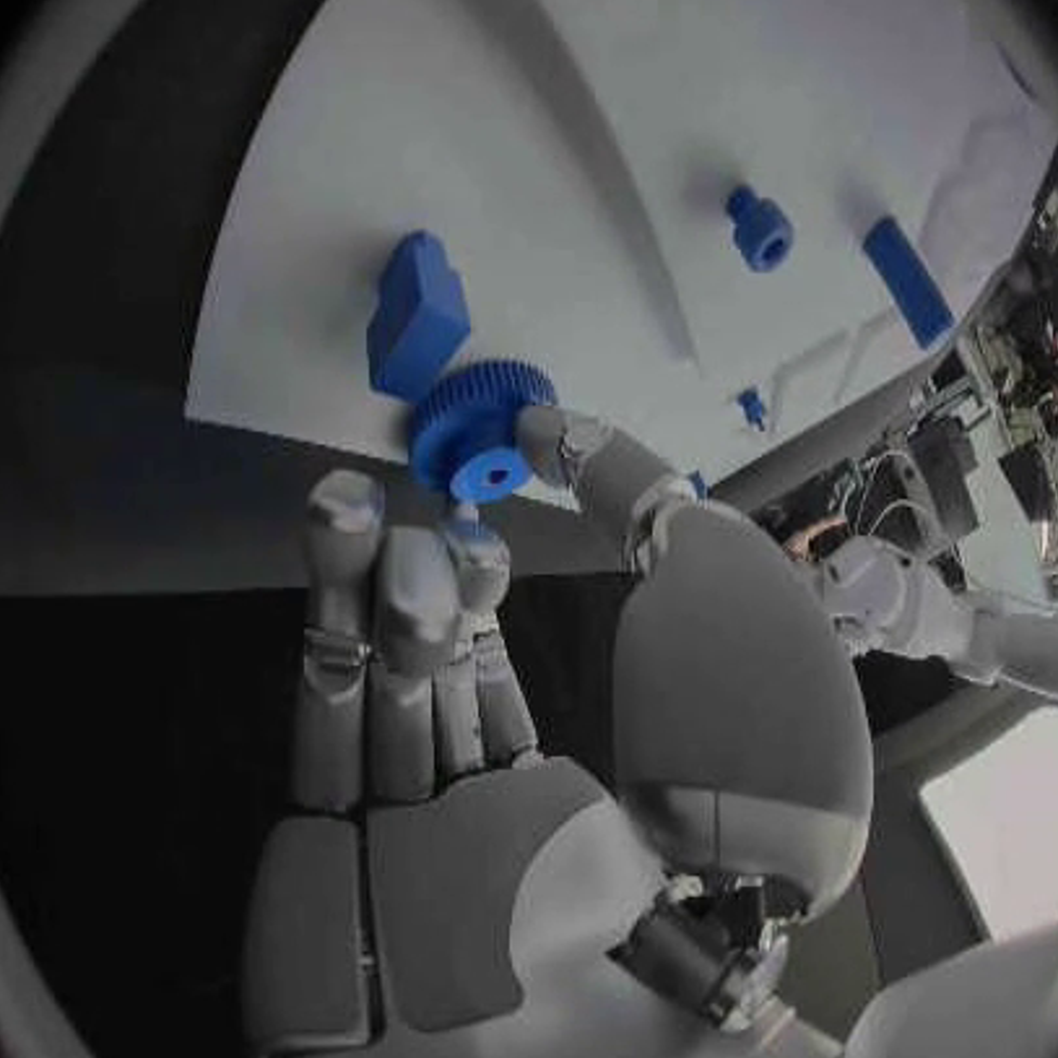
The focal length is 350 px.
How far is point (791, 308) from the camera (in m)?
0.105
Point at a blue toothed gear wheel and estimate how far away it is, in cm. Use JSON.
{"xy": [464, 445], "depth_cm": 12.0}
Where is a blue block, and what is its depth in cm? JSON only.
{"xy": [422, 321], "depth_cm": 5.7}
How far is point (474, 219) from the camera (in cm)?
6.4
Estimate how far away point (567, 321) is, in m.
0.103
